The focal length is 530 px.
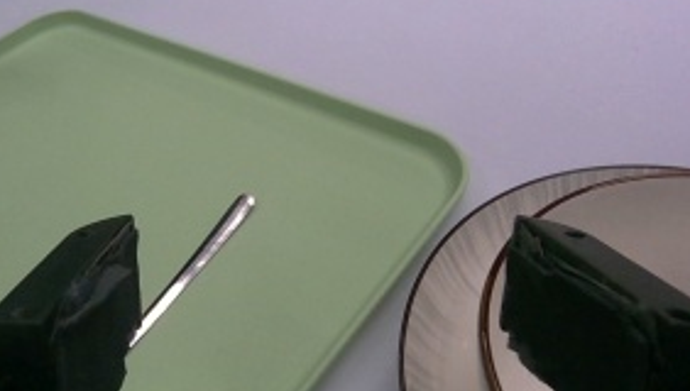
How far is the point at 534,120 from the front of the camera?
0.307m

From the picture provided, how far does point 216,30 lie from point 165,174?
159 millimetres

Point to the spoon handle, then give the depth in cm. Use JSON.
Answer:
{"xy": [204, 250], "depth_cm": 25.2}

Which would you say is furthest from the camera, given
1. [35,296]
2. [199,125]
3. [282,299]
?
[199,125]

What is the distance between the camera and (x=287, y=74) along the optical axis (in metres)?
0.353

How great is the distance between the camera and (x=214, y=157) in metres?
0.298

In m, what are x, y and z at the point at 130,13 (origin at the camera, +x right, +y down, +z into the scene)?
(-0.180, -0.154, 0.435)

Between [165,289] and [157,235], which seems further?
[157,235]

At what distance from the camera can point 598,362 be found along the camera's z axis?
7.9 centimetres

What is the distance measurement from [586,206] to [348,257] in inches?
4.31

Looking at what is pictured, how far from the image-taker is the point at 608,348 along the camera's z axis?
0.253 feet

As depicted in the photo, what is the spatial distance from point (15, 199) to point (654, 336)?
1.029ft

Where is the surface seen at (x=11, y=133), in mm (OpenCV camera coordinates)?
(-221, -42, 328)

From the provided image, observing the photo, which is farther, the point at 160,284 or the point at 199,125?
the point at 199,125

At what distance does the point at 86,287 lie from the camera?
0.073 meters

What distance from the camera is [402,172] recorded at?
0.280 metres

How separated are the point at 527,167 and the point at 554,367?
0.208 meters

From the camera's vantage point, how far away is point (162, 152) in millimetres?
304
